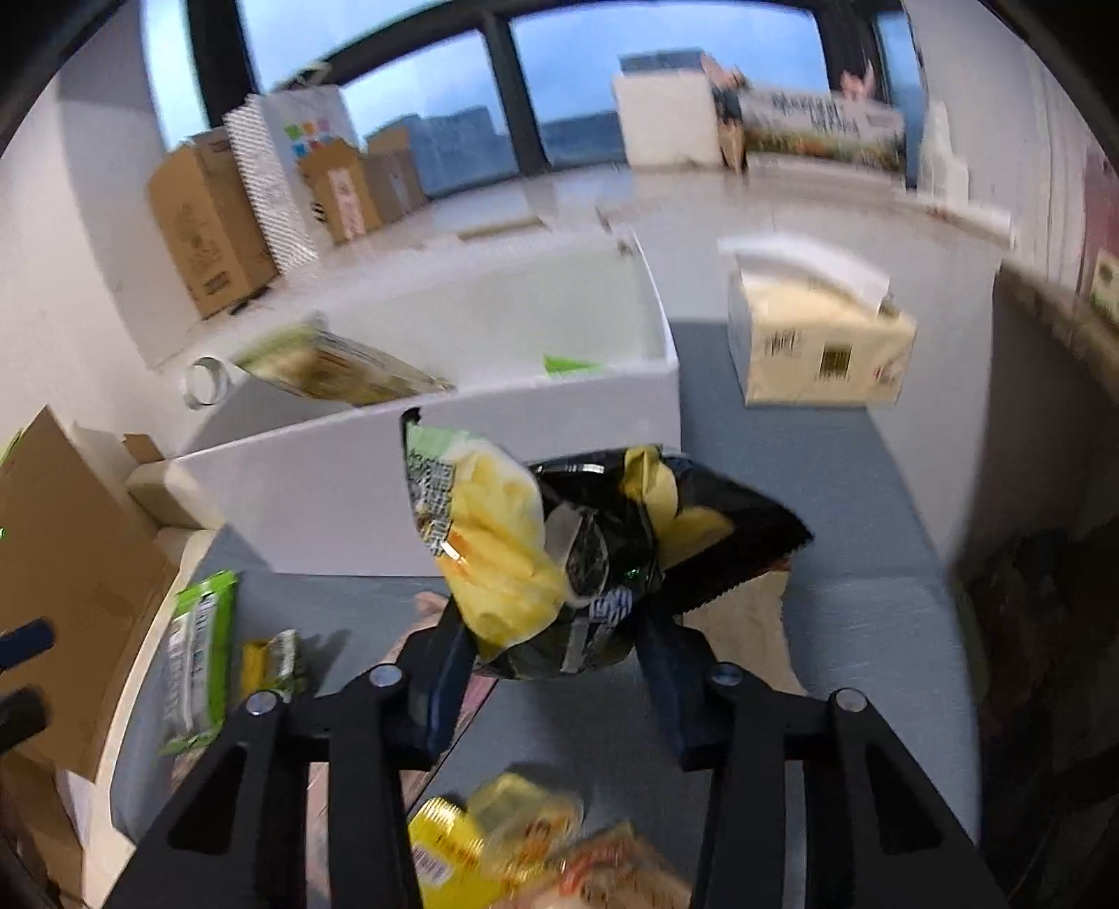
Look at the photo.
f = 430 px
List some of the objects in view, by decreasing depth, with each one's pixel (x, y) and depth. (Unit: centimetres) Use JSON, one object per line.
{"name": "cardboard box", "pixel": [390, 147], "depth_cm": 61.7}
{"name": "cardboard box", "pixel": [357, 194], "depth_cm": 59.5}
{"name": "white tape roll", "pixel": [207, 382], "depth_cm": 52.1}
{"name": "white foam box", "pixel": [550, 345], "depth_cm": 34.1}
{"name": "white box", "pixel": [809, 322], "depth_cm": 23.0}

